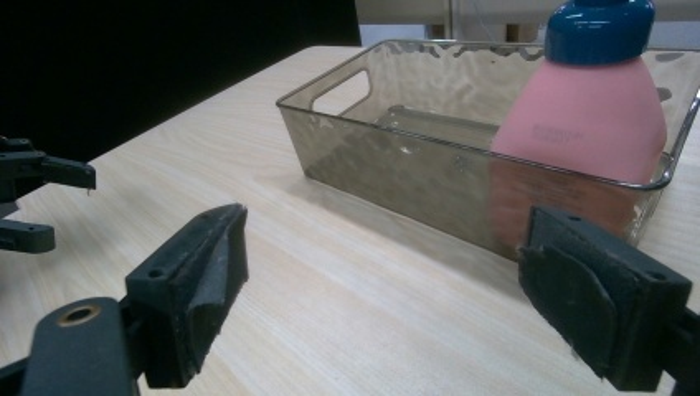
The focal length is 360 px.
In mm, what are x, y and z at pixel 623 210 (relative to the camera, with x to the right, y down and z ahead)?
(118, 5, 154)

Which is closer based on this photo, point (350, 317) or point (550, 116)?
point (550, 116)

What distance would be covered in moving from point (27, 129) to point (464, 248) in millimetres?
886

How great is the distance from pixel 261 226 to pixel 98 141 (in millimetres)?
733

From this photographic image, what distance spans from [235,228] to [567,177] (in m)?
0.15

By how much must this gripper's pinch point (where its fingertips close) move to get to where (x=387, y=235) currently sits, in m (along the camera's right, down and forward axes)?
(0.019, 0.021, 0.150)

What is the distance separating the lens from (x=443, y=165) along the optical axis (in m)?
0.21

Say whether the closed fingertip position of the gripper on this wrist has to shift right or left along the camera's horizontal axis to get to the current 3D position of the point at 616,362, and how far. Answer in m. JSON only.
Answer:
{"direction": "right", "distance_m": 0.042}

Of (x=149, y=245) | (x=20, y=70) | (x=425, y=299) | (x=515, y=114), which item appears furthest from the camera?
(x=20, y=70)

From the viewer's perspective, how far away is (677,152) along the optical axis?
0.509 feet

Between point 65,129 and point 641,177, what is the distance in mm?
962

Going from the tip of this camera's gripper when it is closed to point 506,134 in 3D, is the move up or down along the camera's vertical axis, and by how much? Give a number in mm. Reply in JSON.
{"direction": "up", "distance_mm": 39}

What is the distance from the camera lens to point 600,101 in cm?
14.8

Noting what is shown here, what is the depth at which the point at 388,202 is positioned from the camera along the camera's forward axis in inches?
10.75

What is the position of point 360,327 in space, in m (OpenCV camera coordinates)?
(0.007, 0.076, 0.210)

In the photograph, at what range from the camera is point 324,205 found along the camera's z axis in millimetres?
305

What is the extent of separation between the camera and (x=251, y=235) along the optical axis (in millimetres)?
298

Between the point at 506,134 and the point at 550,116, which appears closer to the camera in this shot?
the point at 550,116

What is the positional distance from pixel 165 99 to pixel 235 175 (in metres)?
0.68

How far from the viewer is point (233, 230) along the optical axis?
86 millimetres

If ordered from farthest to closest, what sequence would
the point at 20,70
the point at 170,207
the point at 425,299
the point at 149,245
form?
the point at 20,70
the point at 170,207
the point at 149,245
the point at 425,299

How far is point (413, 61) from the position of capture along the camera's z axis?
365mm

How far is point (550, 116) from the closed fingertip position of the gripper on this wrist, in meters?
0.10

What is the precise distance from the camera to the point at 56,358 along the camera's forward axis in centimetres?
5.1

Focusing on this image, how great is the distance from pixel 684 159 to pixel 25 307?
1.697 feet

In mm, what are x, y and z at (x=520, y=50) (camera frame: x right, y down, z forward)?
(141, -121, 293)
